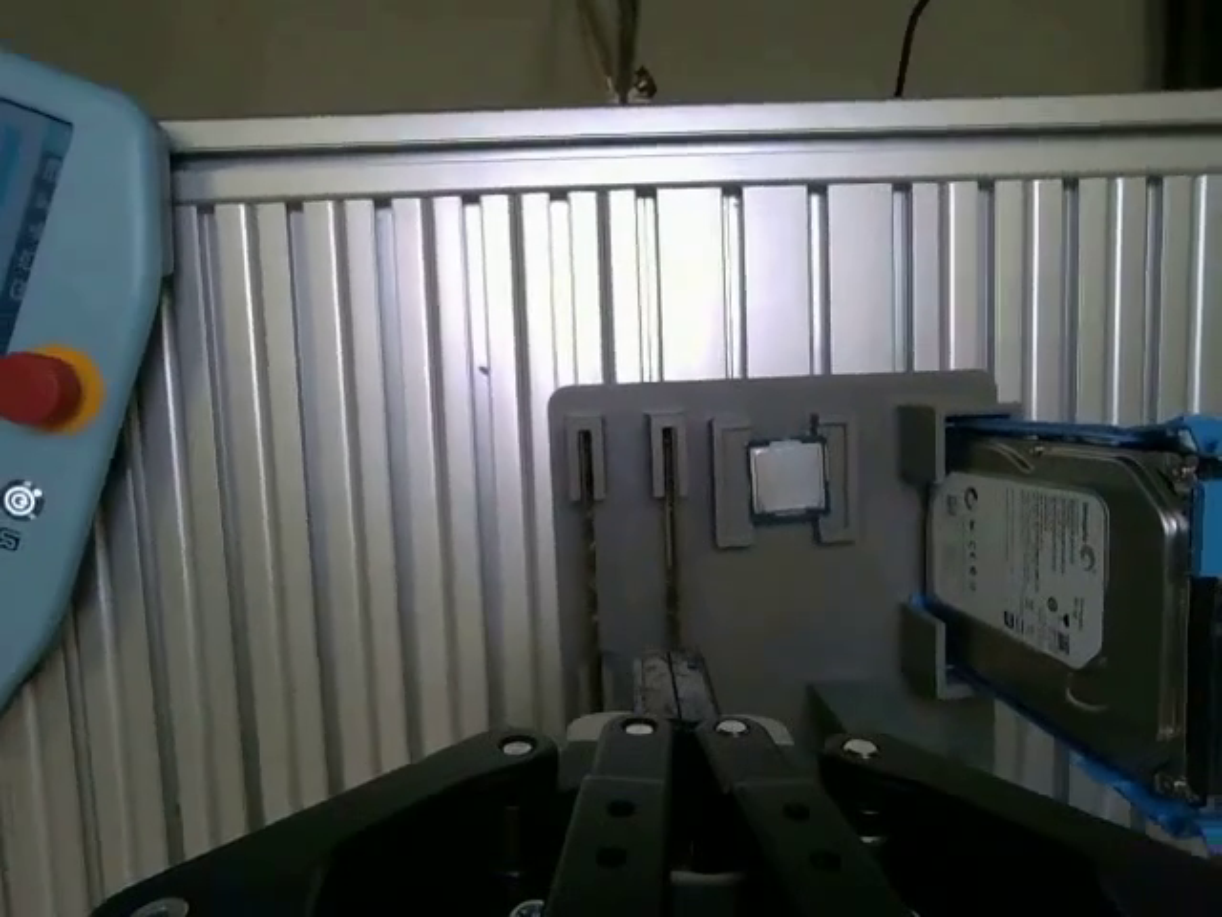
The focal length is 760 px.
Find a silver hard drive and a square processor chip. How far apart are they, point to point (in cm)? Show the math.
Silver hard drive: pixel (1047, 574), depth ~ 25.8 cm
Square processor chip: pixel (785, 476), depth ~ 33.5 cm
Gap across the image ~ 8.0 cm
Depth gap = 33.5 - 25.8 = 7.7 cm
Distance = sqrt(gap across the image**2 + depth gap**2) = sqrt(8.0**2 + 7.7**2) = 11.1 cm
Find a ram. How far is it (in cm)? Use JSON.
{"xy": [669, 574], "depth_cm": 34.6}
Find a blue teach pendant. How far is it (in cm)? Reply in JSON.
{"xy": [48, 383], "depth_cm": 29.3}
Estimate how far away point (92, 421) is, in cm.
31.2
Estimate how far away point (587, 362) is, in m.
0.347
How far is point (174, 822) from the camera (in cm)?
36.4
